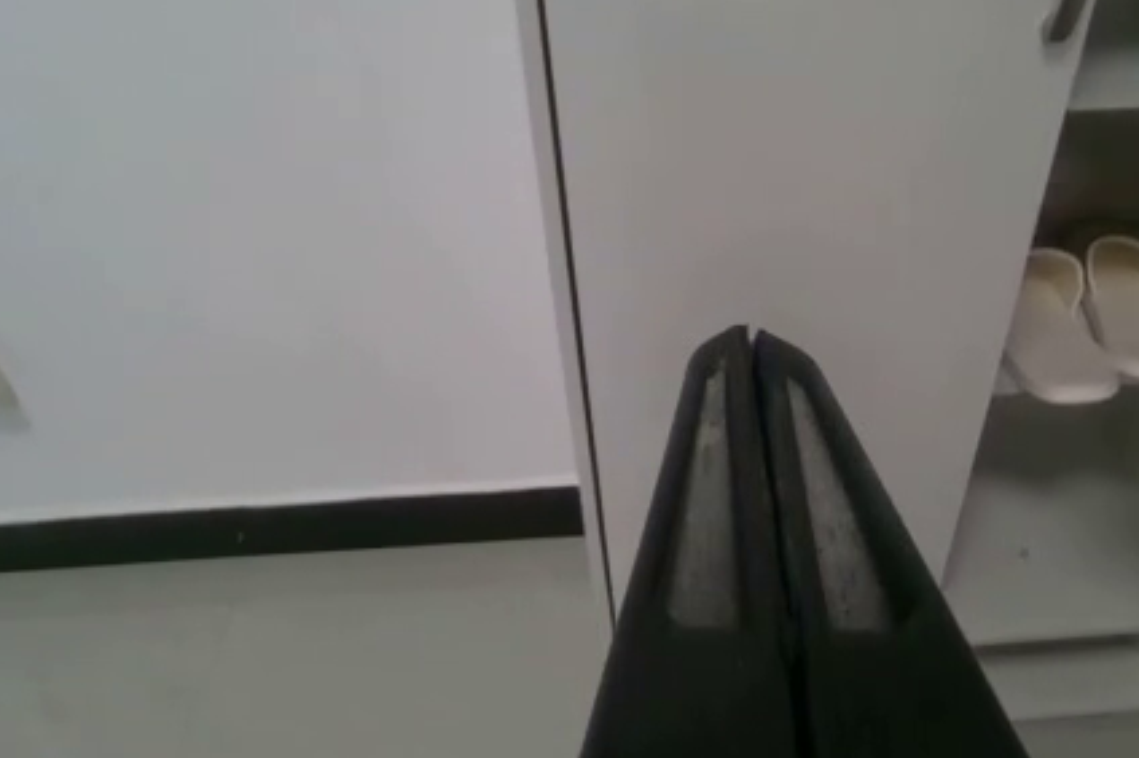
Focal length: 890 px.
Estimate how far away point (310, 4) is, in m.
0.602
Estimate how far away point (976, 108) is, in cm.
39.6
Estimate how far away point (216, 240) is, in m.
0.705
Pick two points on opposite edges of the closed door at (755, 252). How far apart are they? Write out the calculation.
Physical size ≈ 22.6 cm
Endpoints: (576, 252), (1024, 252)
Size in pixels = 1024 − 576 = 448 px
